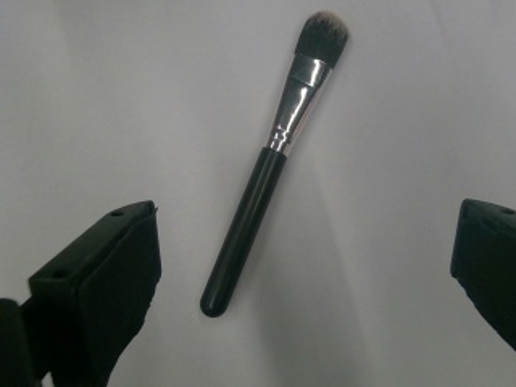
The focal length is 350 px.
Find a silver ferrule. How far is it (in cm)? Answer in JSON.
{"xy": [308, 74], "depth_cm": 15.7}
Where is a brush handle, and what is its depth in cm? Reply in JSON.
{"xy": [252, 210], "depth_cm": 15.0}
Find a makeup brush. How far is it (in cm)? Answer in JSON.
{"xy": [323, 39], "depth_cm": 15.7}
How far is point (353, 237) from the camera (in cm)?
15.7
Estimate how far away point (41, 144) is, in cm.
16.3
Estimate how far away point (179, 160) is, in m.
0.16
